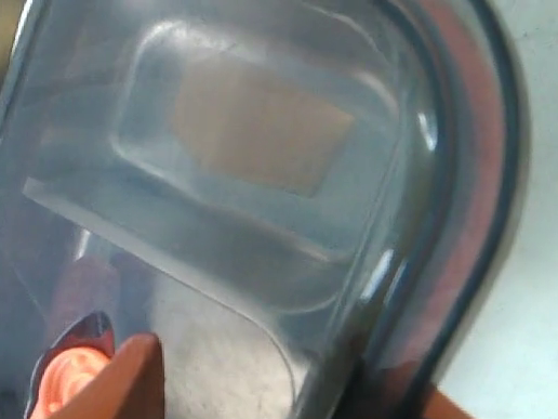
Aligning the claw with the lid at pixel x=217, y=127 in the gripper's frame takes 1.4 centimeters left and 4.0 centimeters up.
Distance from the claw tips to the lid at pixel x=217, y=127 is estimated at 10.5 centimeters.
